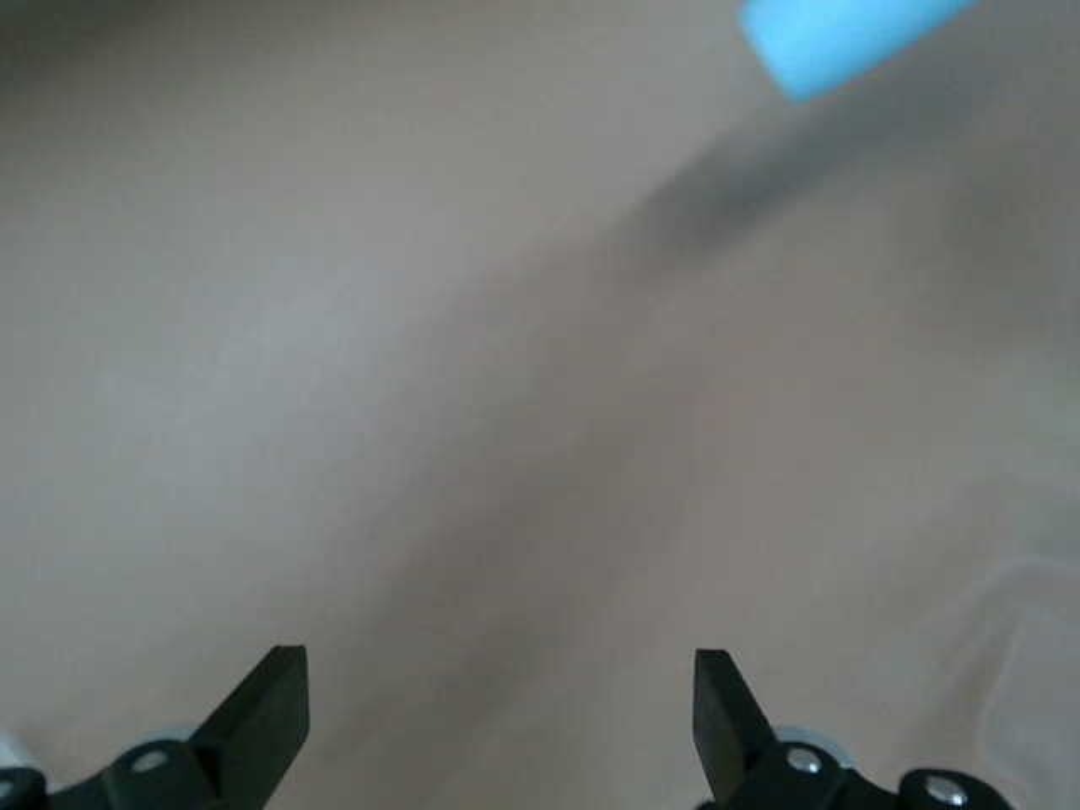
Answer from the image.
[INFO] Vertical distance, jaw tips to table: 0.347 m.
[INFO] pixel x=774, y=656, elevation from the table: 0.000 m.
